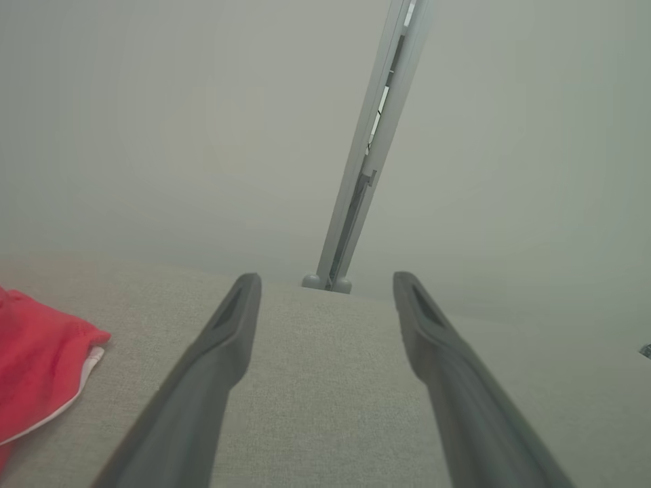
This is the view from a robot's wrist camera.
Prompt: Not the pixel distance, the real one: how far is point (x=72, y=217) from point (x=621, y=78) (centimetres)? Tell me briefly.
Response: distance from point (x=72, y=217) to point (x=621, y=78) is roughly 111.3 cm

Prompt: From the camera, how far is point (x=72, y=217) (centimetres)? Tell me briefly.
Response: Point (x=72, y=217) is at a depth of 67.1 cm.

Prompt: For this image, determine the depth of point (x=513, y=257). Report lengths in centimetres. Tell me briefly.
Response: From the lens, point (x=513, y=257) is about 77.5 cm away.

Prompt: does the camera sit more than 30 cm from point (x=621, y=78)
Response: Yes.

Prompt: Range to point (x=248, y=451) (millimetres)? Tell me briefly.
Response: Point (x=248, y=451) lies at roughly 230 mm from the camera.

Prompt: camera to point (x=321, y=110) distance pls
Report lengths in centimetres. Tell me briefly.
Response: Point (x=321, y=110) lies at roughly 61.8 cm from the camera.

